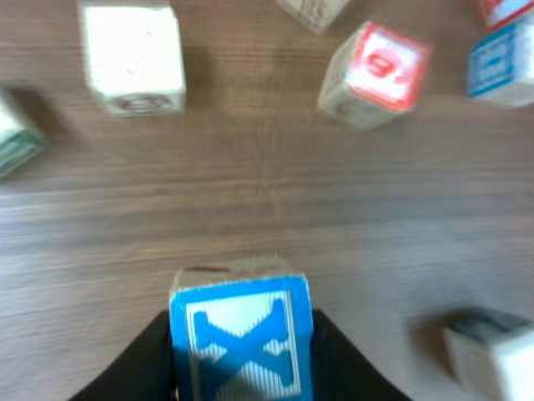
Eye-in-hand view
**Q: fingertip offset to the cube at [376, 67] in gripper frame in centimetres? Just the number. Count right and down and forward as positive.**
[5.0, -5.8, 7.5]

